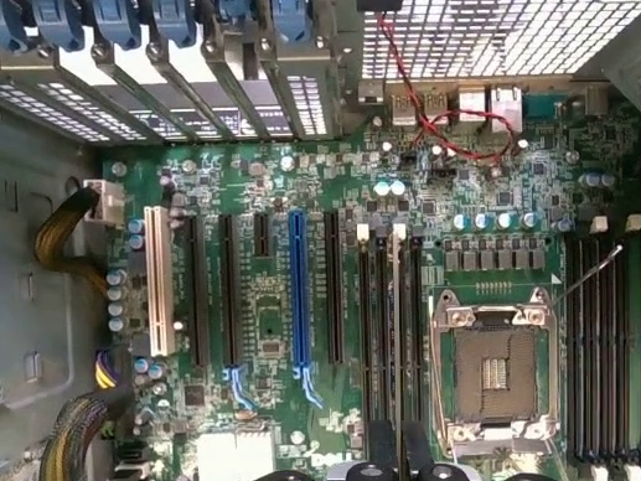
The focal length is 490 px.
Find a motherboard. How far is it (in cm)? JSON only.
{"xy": [309, 291], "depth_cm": 29.0}
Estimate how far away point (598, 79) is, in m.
0.258
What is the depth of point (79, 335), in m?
0.269
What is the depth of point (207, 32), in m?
0.177
